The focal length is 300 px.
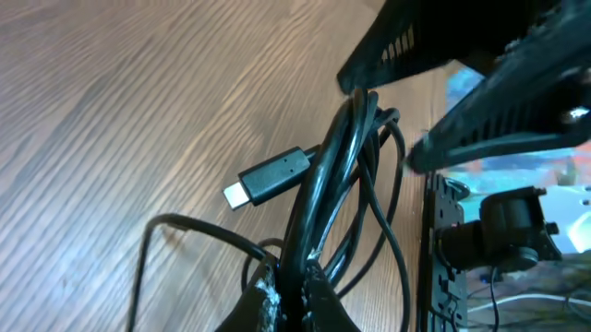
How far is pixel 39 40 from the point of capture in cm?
31.4

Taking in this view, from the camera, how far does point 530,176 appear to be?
0.995 meters

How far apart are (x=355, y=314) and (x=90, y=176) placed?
0.328 m

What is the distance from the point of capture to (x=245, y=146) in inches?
15.19

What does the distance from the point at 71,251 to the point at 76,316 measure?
5.3 cm

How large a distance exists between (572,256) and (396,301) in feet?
0.648

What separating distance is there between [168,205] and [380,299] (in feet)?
0.946

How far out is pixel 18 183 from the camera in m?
0.255

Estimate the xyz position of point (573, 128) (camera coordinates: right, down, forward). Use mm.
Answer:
(111, -15, 119)

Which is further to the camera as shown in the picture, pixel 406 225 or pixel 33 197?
pixel 406 225

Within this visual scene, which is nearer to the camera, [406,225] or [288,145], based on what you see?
[288,145]

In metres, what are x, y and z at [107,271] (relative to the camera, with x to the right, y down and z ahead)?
(-0.164, 0.092, 0.259)

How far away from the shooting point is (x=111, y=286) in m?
0.256

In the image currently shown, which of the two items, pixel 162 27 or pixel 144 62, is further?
pixel 162 27

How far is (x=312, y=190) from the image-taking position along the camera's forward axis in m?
0.092

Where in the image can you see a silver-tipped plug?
[268,177]

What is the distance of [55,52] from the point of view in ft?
1.038

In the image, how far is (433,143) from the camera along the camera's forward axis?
0.115 m
